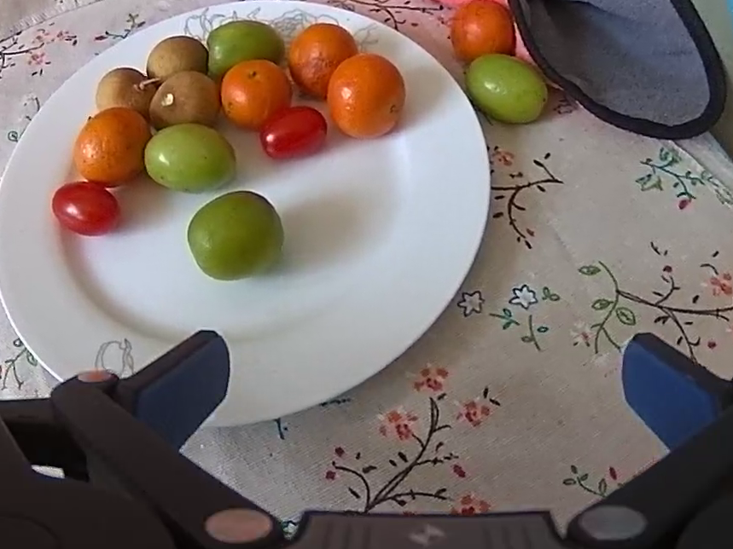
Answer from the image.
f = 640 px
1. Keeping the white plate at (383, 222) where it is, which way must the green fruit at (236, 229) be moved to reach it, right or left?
right
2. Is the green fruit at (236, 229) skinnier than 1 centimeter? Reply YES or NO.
NO
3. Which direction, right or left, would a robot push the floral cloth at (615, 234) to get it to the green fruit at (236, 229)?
left
